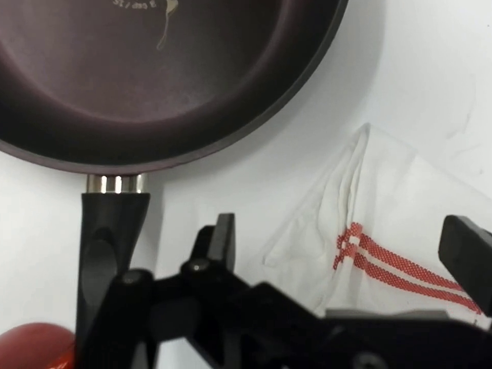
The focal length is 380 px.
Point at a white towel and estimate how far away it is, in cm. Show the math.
Position in the image: (348, 257)
Edge pixels: (305, 199), (479, 310)
Apparent span = sqrt((479 - 305)**2 + (310 - 199)**2) = 206 px
Actual span ~ 16.3 cm
Depth = focal length * actual span / apparent span = 380 * 16.3 / 206 = 30.1 cm
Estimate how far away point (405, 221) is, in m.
0.302
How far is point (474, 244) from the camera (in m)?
0.137
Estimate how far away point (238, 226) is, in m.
0.299
